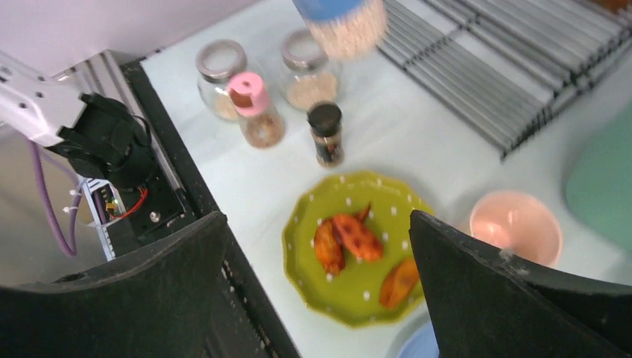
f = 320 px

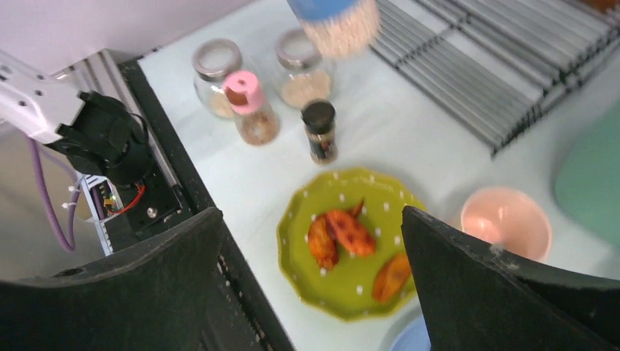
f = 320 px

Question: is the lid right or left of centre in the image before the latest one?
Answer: left

